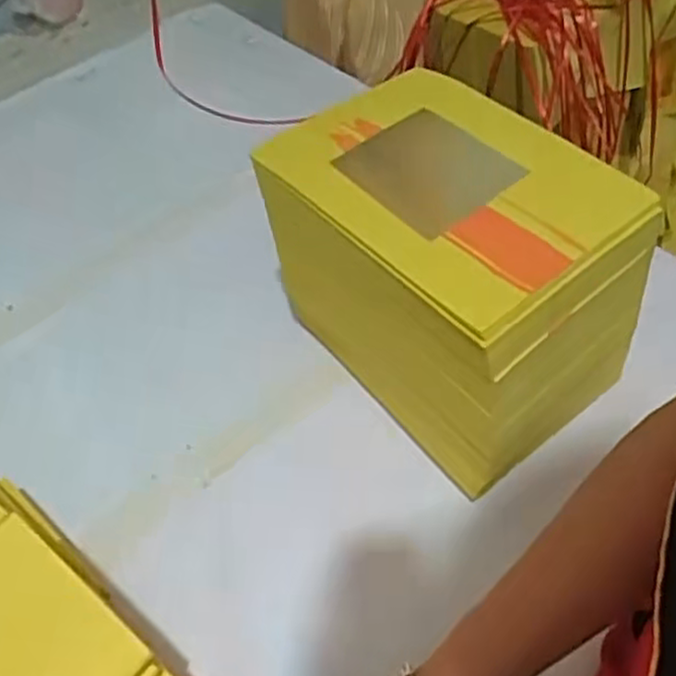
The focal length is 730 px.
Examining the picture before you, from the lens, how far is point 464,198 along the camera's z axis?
0.532 metres

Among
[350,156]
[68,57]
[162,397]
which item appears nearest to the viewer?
[350,156]

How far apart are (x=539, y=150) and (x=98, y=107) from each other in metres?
0.725

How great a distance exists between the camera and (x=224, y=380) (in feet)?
2.495

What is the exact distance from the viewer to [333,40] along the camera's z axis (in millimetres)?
1059

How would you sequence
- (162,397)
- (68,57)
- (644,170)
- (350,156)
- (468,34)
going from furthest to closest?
(644,170)
(68,57)
(468,34)
(162,397)
(350,156)

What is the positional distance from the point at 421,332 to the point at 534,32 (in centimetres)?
59.9

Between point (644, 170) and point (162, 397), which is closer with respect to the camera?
point (162, 397)

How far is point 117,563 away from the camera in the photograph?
22.37 inches

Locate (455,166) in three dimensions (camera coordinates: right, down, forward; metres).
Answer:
(0.085, -0.125, 0.521)

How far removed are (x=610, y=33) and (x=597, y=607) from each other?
0.863m

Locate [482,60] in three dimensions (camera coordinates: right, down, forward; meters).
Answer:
(0.201, -0.386, 0.983)

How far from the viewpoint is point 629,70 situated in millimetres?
1050

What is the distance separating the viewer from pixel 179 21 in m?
1.013

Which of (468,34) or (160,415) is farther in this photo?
(468,34)

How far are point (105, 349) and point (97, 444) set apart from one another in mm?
107

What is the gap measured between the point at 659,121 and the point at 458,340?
108.2cm

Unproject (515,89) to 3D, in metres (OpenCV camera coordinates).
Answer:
(0.238, -0.332, 0.944)

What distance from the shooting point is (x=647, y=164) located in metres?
1.304

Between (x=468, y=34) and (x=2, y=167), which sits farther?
(x=2, y=167)

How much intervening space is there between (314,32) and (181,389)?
0.580 meters

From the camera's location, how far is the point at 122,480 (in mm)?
806

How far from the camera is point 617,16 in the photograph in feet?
3.151
